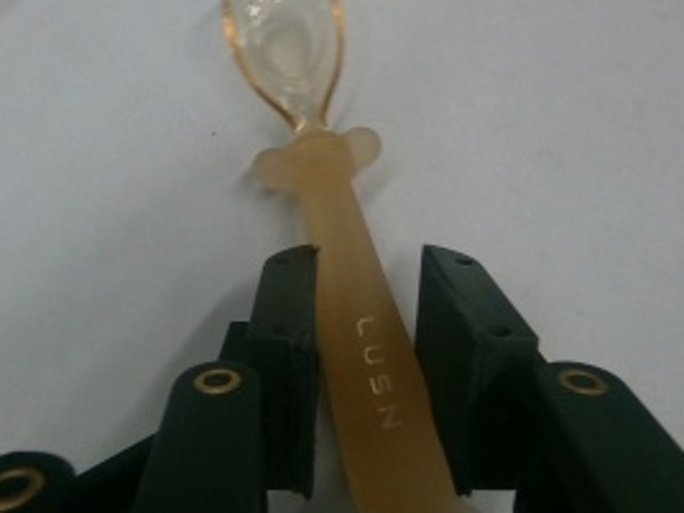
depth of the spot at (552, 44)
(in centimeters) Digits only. 14.6
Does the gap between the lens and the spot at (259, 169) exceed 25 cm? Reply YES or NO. NO
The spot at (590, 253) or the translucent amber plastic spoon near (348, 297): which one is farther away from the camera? spot at (590, 253)
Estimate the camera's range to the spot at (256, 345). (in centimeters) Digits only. 7.2
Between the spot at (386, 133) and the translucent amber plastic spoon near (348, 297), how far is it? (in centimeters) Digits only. 5.6
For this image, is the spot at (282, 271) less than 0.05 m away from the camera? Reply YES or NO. NO
